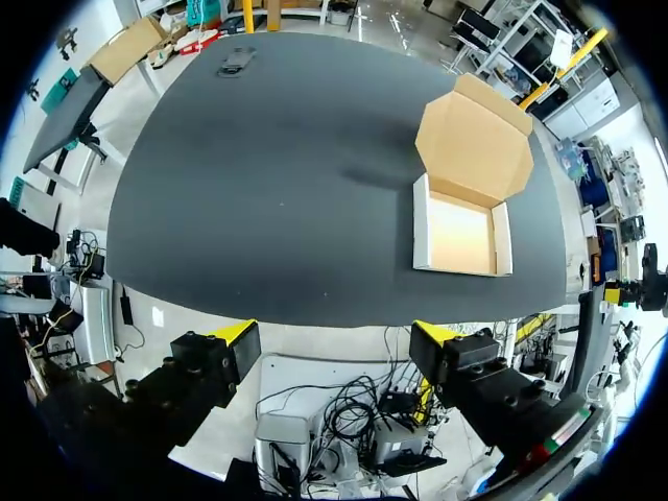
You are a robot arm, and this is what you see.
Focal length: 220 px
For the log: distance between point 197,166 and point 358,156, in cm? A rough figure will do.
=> 26
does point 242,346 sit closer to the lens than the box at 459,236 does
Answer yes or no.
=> Yes.
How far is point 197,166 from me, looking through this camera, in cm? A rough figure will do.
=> 29
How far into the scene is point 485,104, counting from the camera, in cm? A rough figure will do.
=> 22
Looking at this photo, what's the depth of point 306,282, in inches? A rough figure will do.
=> 11
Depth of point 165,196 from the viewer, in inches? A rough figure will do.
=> 11
